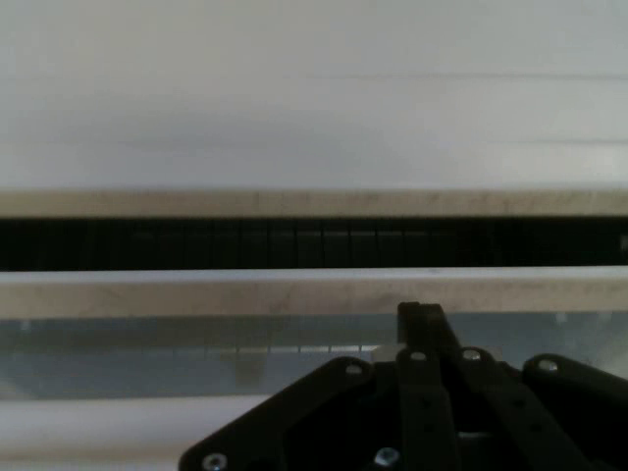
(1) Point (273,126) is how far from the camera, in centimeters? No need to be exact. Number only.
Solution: 23
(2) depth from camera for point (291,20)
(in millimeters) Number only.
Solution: 252
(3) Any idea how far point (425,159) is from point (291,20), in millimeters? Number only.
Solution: 85
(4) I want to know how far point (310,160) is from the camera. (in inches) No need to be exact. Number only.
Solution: 9
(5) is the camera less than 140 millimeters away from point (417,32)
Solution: No
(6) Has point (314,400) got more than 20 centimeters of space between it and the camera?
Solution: No
